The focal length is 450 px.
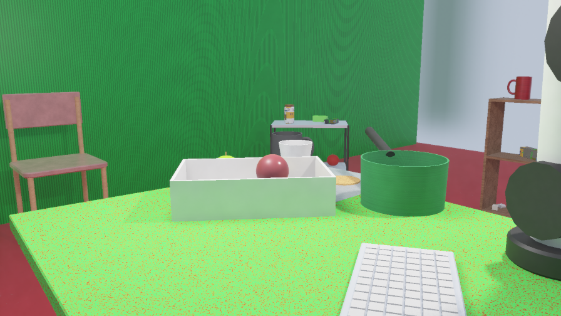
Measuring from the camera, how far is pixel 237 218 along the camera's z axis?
2.705ft

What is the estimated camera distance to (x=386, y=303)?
1.646ft

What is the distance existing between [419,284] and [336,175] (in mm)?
607

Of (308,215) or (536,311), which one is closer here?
(536,311)

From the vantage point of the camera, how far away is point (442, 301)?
499mm

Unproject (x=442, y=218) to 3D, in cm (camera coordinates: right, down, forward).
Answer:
(29.7, 11.1, 82.5)

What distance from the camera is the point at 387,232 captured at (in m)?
0.757

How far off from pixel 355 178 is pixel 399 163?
0.503ft

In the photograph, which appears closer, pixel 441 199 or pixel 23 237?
pixel 23 237

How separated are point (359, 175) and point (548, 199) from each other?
596 mm

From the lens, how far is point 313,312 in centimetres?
51.0

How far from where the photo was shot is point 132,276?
1.966 feet

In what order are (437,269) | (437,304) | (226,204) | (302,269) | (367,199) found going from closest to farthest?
(437,304) < (437,269) < (302,269) < (226,204) < (367,199)

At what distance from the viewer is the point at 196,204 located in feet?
2.664

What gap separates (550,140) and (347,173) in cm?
61.4

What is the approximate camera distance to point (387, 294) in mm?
521

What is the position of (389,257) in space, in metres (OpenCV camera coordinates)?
(0.149, 0.136, 0.616)
